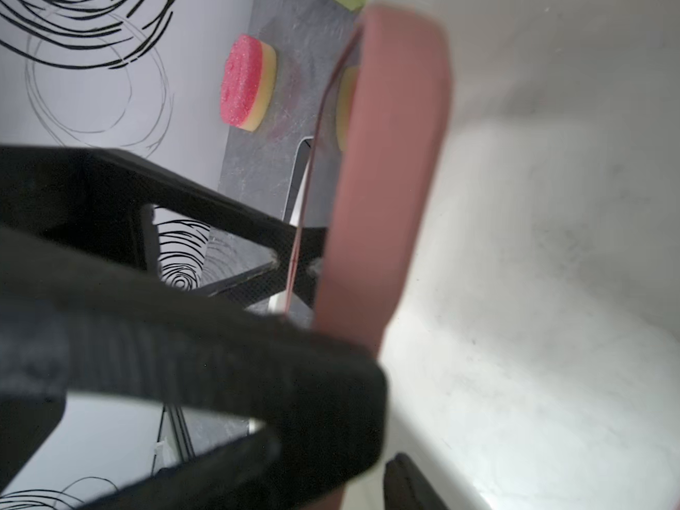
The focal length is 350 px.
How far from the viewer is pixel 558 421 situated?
148 millimetres

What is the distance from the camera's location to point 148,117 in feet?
1.77

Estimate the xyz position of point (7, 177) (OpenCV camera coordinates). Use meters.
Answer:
(-0.075, -0.016, 0.072)

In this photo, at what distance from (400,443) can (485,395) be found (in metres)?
0.07

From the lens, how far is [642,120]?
142mm

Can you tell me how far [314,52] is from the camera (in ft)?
1.18

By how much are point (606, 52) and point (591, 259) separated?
7.9 centimetres

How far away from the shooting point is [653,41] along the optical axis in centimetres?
14.5

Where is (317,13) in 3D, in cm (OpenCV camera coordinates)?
(-2.5, -22.9, 36.5)

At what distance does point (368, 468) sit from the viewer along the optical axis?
1.77 inches

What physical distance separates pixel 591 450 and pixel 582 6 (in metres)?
0.17

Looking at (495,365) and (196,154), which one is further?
(196,154)

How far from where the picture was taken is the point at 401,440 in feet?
0.68

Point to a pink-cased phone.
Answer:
(384, 179)

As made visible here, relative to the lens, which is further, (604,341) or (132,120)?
(132,120)

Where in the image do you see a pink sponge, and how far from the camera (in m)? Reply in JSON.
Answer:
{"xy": [247, 80], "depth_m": 0.411}

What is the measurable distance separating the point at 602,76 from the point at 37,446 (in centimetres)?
22.5

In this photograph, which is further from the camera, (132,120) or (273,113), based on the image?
(132,120)

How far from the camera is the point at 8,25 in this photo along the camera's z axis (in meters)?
0.43
